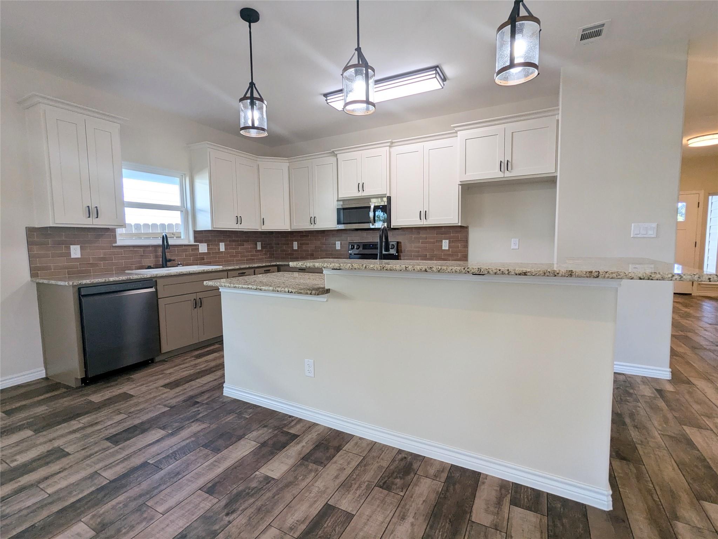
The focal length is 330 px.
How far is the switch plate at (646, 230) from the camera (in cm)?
281.7
